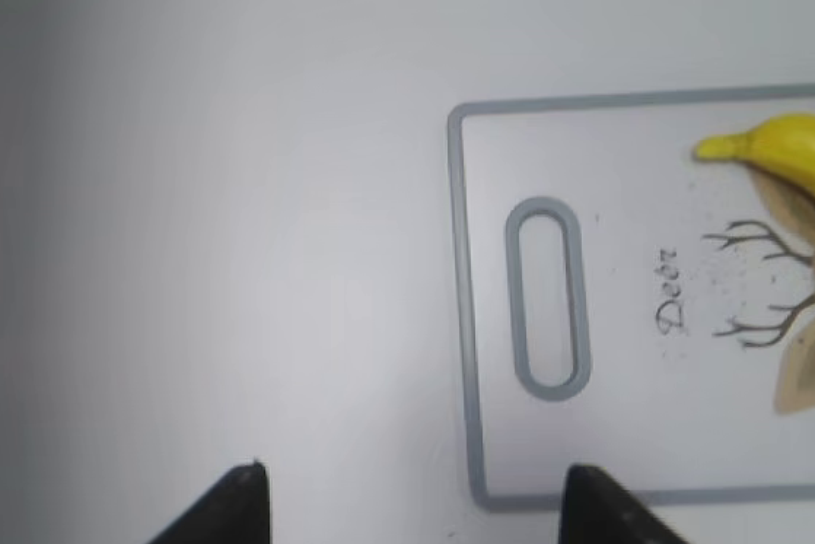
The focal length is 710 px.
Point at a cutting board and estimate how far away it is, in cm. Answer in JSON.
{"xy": [611, 299], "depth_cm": 38.5}
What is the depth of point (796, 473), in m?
0.376
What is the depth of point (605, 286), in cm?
38.6
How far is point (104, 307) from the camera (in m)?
0.399
